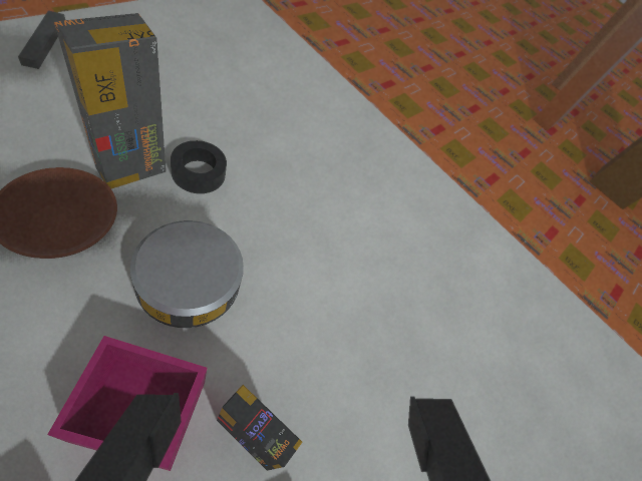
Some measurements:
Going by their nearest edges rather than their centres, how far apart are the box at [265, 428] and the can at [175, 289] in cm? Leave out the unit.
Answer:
6
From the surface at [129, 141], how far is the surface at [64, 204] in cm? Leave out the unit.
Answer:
8
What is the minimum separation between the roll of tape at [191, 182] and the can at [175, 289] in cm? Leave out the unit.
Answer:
5
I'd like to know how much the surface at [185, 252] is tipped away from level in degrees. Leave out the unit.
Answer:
0
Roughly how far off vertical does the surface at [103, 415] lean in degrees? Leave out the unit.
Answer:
90
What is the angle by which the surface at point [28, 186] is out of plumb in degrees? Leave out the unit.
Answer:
36
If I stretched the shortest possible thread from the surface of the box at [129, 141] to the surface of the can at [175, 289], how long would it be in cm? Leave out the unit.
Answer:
7
